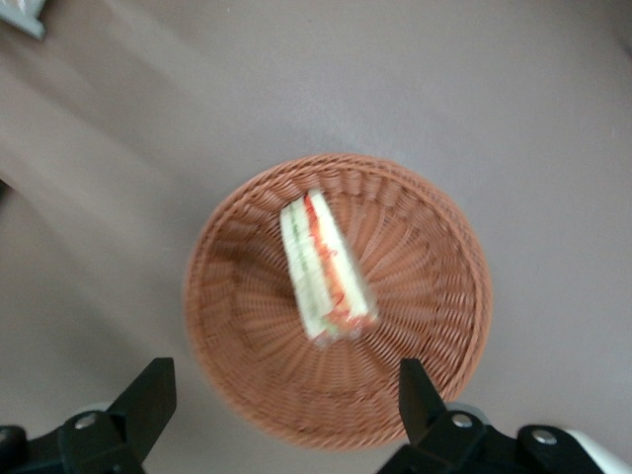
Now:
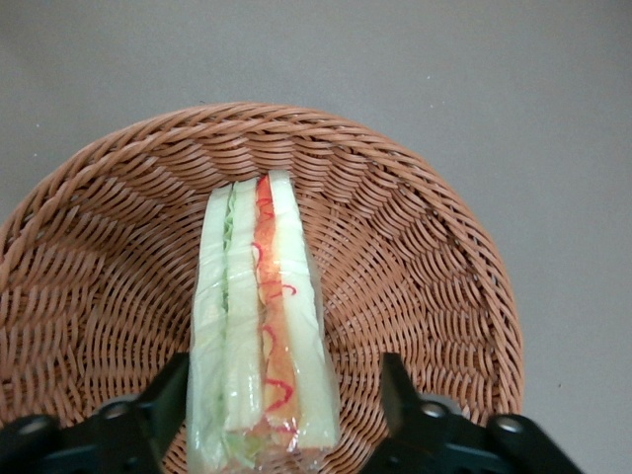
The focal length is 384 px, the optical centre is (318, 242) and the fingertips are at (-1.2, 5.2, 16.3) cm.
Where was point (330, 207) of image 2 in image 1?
[350, 199]
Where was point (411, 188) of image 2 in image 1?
[389, 179]
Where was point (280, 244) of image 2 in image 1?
[323, 231]
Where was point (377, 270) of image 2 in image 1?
[389, 226]
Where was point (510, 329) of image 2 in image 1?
[471, 244]
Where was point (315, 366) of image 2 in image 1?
[353, 283]
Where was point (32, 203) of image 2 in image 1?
[201, 245]
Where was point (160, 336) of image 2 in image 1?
[275, 297]
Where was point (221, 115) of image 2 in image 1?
[276, 172]
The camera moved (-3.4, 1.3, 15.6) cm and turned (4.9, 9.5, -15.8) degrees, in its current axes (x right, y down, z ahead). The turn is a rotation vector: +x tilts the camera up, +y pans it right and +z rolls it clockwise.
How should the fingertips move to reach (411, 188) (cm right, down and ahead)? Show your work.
In image 1: (389, 179)
Lens distortion: small
With the camera's turn undone = (389, 179) rotated by (-4.9, -9.5, 15.8) degrees = (335, 225)
Shift in x = 335 - 411 = -76 px
Pixels from centre = 335 - 318 = 17 px
Depth = (focal length * move right - pixels from centre * move ahead) / shift = (384 * (-3.4) - 17 * 15.6) / (-76) = (-1305.6 - 265.2) / (-76) = -1570.8 / (-76) = 20.7 cm
Right of the camera = (x - centre x) * depth / focal length = (411 - 318) * 20.7 / 384 = 5.0 cm
Down from the camera = (y - centre y) * depth / focal length = (188 - 242) * 20.7 / 384 = -2.9 cm
From the fingertips = (right, down, depth) - fingertips = (5.0, -2.9, 20.7) - (-1.2, 5.2, 16.3) = (6.2, -8.1, 4.4) cm
Would closing now pinch that exact spot? no
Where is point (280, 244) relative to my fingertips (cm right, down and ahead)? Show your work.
In image 1: (323, 231)
Lens distortion: small, but the point shifts too little to triangulate reliably
Depth by eye: about 17.3 cm
Right of the camera = (x - centre x) * depth / focal length = (280 - 318) * 17.3 / 384 = -1.7 cm
Down from the camera = (y - centre y) * depth / focal length = (244 - 242) * 17.3 / 384 = 0.1 cm
From the fingertips = (right, down, depth) - fingertips = (-1.7, 0.1, 17.3) - (-1.2, 5.2, 16.3) = (-0.5, -5.1, 1.0) cm
Would closing now pinch that exact spot? no
